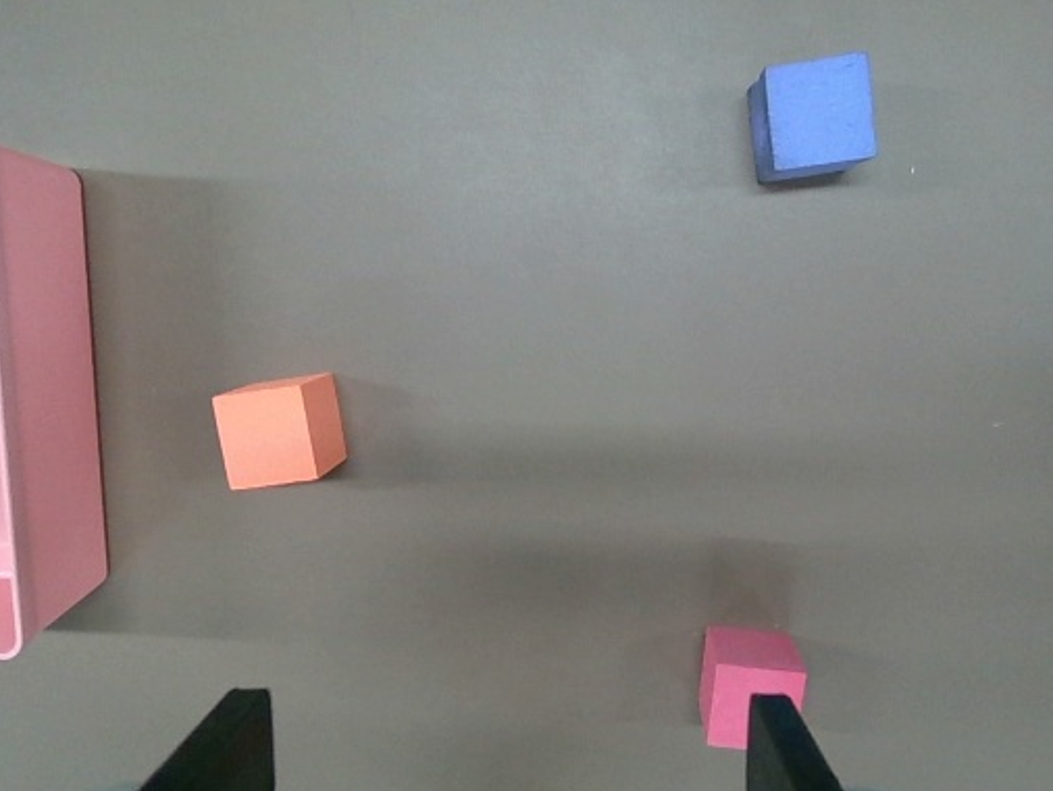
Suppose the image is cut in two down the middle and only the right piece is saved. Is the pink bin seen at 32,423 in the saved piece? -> no
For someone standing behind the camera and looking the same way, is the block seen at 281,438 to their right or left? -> left
